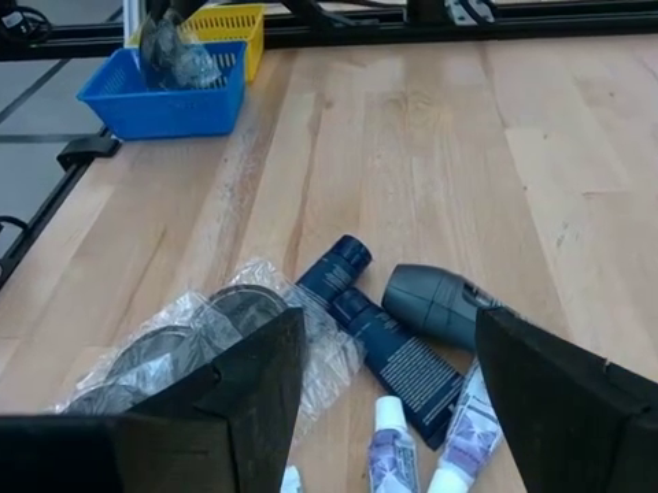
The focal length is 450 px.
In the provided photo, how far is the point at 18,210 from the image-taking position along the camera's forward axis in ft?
1.37

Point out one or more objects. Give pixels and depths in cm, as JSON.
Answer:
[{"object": "small dark grey bottle", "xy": [433, 301], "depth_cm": 25.8}, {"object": "dark blue tube", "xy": [372, 341], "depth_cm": 26.6}]

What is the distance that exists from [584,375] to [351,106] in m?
0.46

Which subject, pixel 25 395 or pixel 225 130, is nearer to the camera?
pixel 25 395

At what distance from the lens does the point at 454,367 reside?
0.27 metres

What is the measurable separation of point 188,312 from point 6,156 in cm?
213.0

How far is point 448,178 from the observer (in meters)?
0.39

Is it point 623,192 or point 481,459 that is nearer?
point 481,459

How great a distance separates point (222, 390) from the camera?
0.07 metres

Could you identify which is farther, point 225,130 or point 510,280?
point 225,130

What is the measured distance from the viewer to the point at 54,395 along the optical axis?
0.29 meters

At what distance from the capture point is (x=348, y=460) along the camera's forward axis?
0.788ft

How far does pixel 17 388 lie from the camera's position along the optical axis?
0.29 meters

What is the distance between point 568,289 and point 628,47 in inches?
16.28

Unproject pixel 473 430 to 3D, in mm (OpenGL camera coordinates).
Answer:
(75, -95, -224)

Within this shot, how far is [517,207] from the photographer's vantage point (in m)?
0.36

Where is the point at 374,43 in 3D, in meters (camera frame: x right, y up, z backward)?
(0.062, 0.273, -0.593)
